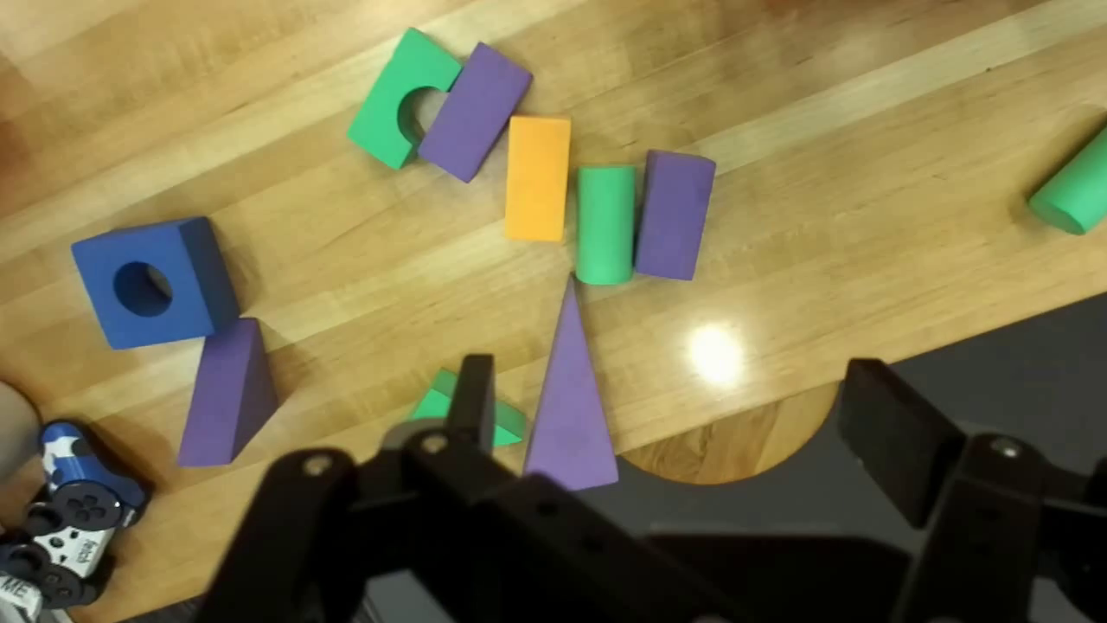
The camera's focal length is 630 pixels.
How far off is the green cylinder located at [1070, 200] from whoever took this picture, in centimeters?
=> 39.2 centimeters
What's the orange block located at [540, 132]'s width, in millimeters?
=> 36 millimeters
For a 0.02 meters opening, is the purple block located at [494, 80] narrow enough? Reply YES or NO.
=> NO
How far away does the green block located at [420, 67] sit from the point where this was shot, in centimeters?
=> 37.6 centimeters
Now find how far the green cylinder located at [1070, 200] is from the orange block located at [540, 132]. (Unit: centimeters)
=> 33.0 centimeters
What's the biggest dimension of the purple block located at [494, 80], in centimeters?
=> 7.5 centimeters
